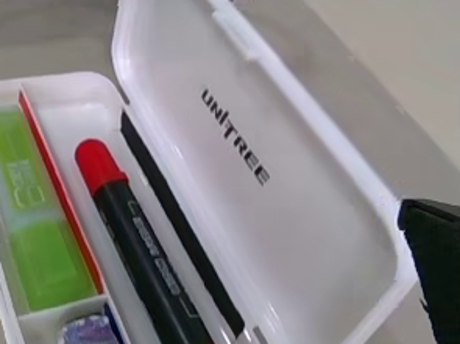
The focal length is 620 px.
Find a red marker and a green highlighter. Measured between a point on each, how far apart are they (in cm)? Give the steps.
Red marker: at (183, 336), depth ≈ 23.5 cm
Green highlighter: at (52, 270), depth ≈ 25.6 cm
Difference across the image ≈ 5.8 cm
Depth difference = 25.6 - 23.5 = 2.1 cm
Straight-line distance = √(difference across the image² + depth difference²) = √(5.8² + 2.1²) = 6.2 cm
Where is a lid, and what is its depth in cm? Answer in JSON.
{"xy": [290, 215], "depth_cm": 23.6}
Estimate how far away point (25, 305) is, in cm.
25.1
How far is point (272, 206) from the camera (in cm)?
24.6
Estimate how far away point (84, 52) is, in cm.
37.2
